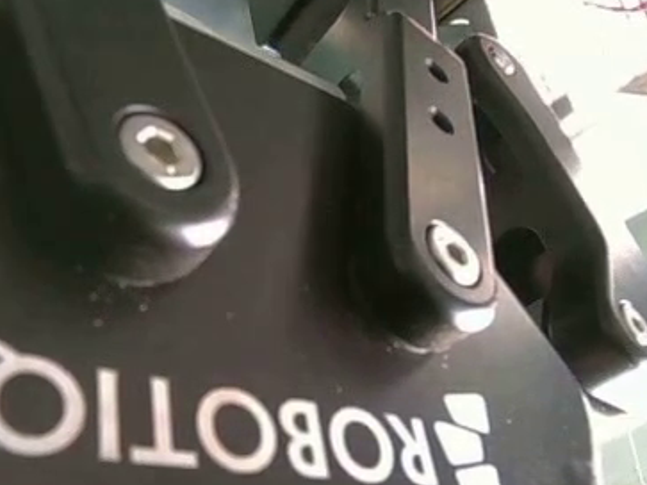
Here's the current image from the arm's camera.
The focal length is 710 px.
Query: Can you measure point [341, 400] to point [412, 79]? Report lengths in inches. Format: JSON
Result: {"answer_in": 2.3}
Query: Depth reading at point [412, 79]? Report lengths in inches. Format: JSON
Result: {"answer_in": 4.5}
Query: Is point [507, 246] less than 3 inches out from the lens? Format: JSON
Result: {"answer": false}
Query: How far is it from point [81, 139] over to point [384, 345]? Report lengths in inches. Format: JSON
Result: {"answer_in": 1.7}
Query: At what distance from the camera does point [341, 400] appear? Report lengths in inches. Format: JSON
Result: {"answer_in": 3.0}
